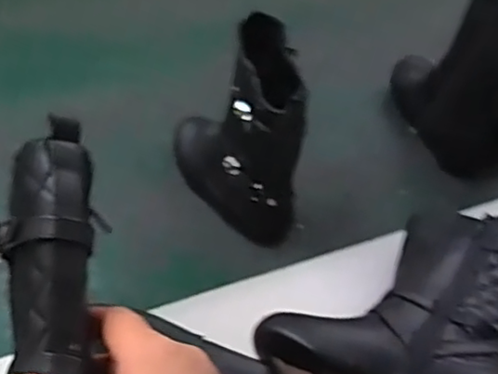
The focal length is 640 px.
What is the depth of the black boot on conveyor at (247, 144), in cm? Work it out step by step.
Opposite edges: (269, 14), (241, 236)
Physical size ≈ 20.8 cm
Size in pixels = √((269 − 241)² + (236 − 14)²) = 224 px
Distance from the camera = focal length × physical size / size in pixels = 640 × 20.8 / 224 = 59.4 cm
